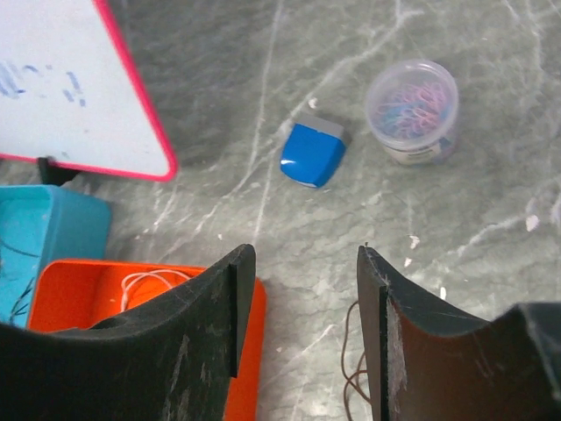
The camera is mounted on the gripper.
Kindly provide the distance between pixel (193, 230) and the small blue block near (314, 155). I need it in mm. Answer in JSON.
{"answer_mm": 134}
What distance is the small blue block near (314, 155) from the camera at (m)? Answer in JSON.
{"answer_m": 0.293}
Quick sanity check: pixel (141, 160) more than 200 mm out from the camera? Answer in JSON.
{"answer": true}
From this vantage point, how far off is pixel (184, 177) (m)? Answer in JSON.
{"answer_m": 0.371}
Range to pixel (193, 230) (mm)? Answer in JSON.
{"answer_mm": 353}
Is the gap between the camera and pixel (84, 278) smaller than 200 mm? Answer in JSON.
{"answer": false}
